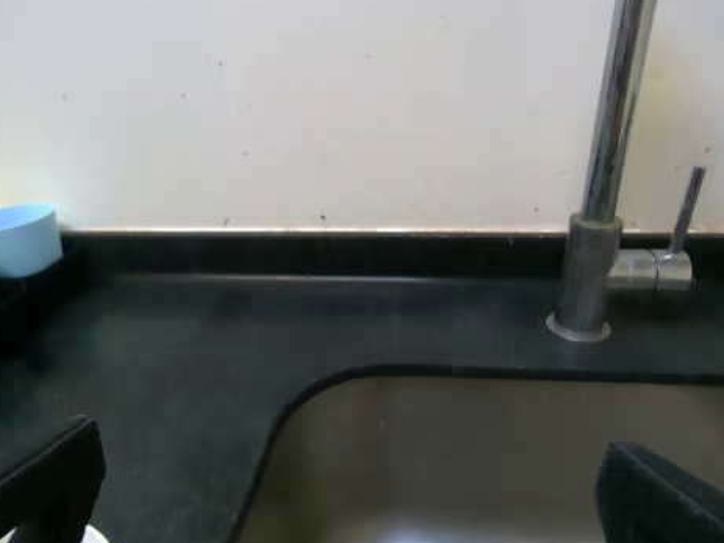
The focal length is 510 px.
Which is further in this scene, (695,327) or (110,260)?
(110,260)

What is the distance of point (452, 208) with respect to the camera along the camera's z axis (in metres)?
0.488

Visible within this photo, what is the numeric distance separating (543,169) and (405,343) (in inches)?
8.16

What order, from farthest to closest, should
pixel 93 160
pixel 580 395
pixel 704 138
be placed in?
pixel 93 160
pixel 704 138
pixel 580 395

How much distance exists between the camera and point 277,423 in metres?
0.333

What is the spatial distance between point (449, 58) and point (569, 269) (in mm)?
203

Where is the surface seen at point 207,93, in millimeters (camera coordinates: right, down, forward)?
(-141, -162, 463)

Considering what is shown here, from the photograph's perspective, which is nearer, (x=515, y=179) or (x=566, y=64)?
(x=566, y=64)

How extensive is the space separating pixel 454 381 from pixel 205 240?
0.280 m

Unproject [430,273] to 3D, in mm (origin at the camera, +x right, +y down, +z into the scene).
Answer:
(66, 2, 497)

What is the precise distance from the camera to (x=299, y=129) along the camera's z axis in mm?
469

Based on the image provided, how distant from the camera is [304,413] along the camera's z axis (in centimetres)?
35.2

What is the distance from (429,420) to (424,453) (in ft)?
0.105

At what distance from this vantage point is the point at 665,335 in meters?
0.411

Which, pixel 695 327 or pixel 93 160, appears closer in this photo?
pixel 695 327

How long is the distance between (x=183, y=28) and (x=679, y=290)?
45.9 centimetres

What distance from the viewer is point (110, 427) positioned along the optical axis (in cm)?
33.6

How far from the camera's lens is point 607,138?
14.00 inches

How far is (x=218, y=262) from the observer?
0.514 m

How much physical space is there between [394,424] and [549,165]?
0.268 metres

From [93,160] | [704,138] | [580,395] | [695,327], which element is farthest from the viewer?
[93,160]

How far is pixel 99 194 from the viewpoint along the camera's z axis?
1.681 ft

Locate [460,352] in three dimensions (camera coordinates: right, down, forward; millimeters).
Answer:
(75, 62, 394)
